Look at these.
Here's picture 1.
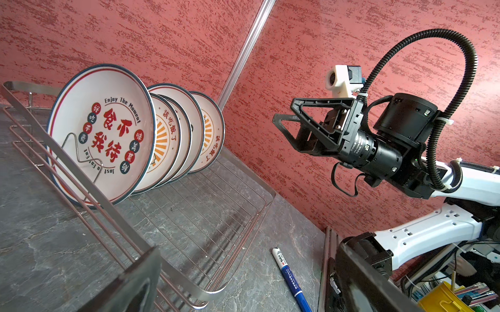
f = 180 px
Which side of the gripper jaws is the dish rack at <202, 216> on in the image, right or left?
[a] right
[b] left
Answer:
b
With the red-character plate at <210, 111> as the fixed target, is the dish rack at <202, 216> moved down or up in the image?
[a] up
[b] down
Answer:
a
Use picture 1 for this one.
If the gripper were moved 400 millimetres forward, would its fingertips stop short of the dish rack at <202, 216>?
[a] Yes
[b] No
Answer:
b
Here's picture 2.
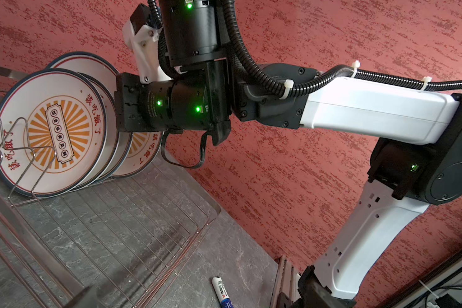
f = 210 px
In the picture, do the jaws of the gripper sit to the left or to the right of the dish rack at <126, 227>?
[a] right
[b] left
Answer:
a
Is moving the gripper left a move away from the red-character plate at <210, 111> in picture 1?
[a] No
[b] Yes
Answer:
a
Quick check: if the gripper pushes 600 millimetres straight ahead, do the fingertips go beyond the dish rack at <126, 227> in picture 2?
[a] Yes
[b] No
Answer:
a
